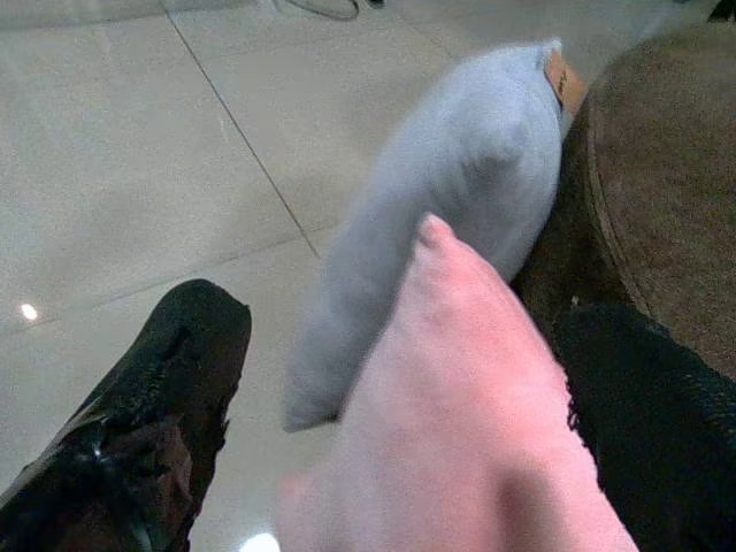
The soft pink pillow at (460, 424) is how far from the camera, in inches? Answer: 8.0 in from the camera.
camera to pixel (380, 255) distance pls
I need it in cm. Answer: 33.8 cm from the camera.
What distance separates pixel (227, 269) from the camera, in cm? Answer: I'd say 68.6 cm.
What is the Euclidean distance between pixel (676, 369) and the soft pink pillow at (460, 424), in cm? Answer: Estimated: 14.1 cm.
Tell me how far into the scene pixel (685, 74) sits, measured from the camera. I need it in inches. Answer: The depth is 12.5 in.
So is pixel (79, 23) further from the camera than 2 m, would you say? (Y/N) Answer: N.
